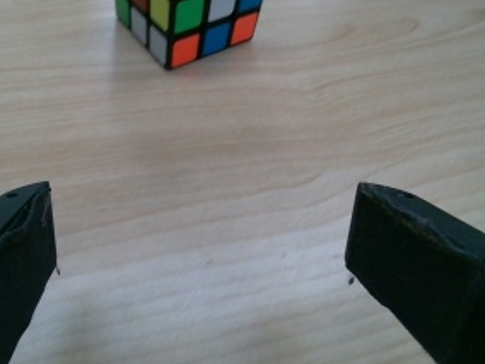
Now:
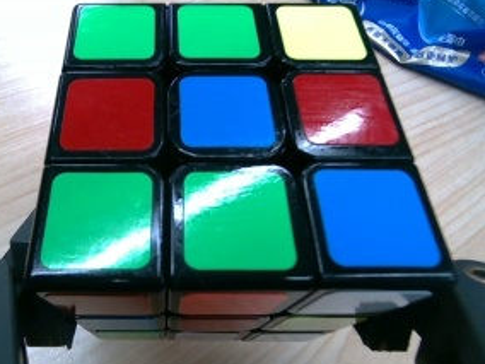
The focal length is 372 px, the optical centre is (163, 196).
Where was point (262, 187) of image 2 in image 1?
out of view
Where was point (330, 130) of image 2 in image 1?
out of view
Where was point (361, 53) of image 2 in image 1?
out of view
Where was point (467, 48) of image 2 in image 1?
out of view
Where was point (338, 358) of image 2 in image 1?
out of view
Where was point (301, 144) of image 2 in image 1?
out of view
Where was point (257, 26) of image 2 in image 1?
out of view
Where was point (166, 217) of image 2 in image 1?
moved
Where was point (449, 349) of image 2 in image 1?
on the gripper
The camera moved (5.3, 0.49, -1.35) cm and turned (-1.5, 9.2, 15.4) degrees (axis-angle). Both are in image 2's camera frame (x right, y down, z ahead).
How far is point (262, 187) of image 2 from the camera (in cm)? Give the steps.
Same point in image 1: out of view, so can't triangulate
Depth ≈ 6.6 cm
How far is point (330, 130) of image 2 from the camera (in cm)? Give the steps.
Same point in image 1: out of view, so can't triangulate
Depth ≈ 7.1 cm
